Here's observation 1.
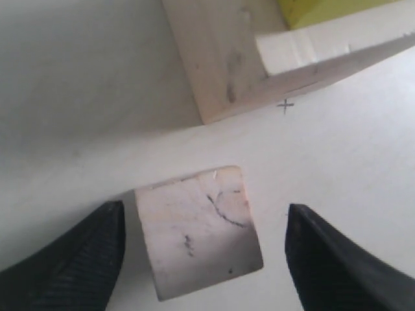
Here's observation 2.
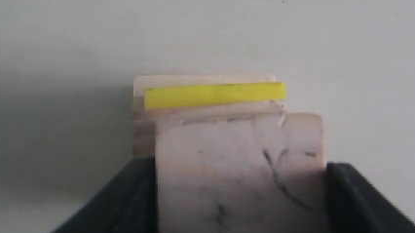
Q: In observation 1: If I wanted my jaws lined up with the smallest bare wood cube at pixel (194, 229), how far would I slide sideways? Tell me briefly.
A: Probably 0.6 cm to the left.
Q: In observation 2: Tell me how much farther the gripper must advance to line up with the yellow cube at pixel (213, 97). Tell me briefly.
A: 8.0 cm in the pointing direction.
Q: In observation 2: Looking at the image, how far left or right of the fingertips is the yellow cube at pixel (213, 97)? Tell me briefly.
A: Roughly 1.3 cm to the left.
